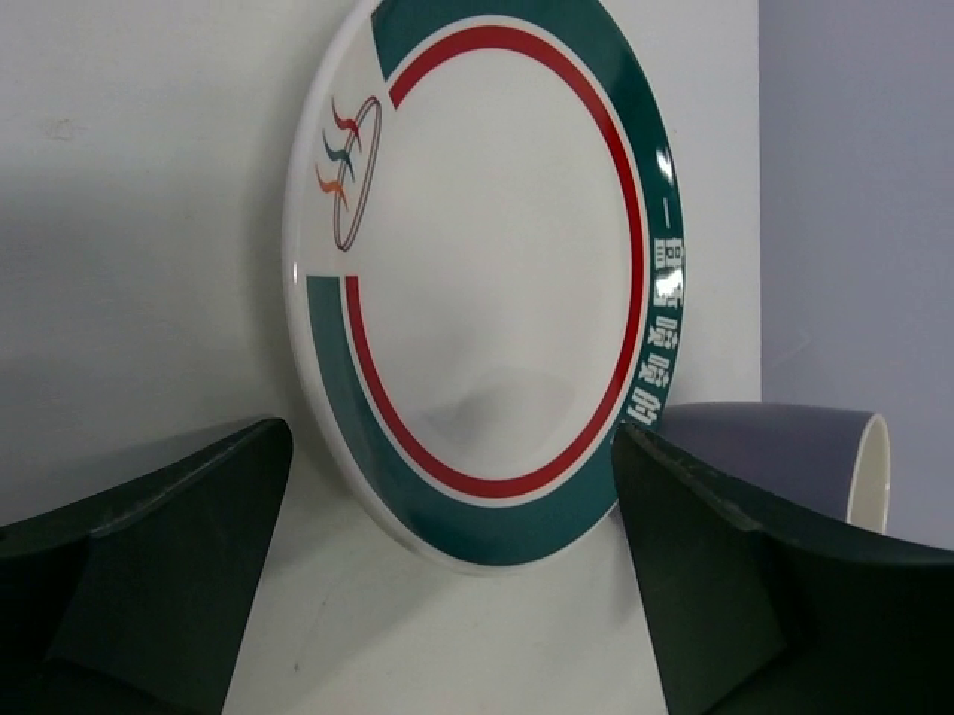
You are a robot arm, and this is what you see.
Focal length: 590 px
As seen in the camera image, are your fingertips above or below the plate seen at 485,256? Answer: below
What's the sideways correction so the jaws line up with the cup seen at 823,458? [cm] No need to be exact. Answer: right 14 cm
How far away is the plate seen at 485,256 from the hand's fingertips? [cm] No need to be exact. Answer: ~7 cm
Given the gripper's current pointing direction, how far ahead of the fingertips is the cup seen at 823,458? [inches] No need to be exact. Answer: ~1 in
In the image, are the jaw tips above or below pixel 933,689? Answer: above
